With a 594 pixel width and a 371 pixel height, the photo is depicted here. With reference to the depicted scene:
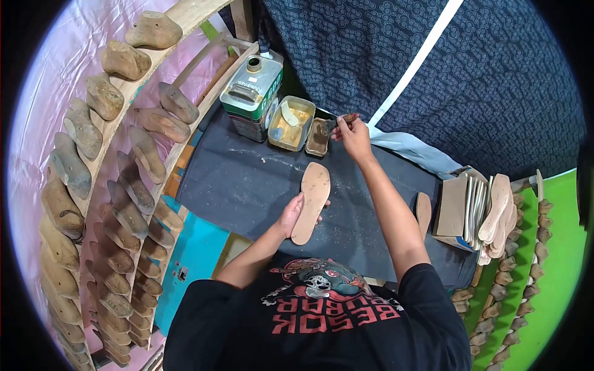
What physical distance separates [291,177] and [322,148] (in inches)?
5.61

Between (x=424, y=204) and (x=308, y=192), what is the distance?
1.555 ft

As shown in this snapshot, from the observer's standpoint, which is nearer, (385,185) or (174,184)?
(385,185)

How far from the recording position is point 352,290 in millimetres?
307

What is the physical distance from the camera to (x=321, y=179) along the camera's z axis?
55.8 cm

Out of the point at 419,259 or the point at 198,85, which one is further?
the point at 198,85

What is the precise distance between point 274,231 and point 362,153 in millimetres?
300

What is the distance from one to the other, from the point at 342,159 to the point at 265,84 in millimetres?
374

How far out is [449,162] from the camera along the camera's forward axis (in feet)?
2.613

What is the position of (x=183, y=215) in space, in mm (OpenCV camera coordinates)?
(-419, 112, 576)

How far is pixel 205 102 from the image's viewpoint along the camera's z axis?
1.475 ft

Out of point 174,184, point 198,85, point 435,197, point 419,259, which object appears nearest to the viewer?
point 419,259

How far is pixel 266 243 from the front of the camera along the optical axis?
1.542 feet

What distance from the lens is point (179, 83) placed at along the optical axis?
1.490ft

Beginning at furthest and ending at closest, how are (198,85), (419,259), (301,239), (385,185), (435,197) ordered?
(198,85) → (435,197) → (301,239) → (385,185) → (419,259)

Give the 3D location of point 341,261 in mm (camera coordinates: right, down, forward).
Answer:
(130, 254, 575)

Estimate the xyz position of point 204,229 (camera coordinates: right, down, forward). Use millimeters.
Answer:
(-450, 215, 786)

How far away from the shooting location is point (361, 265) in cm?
57.1

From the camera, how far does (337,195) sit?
0.639 metres

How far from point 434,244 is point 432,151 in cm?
46.2

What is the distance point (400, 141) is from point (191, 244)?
3.696 feet

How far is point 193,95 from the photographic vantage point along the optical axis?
2.846 feet
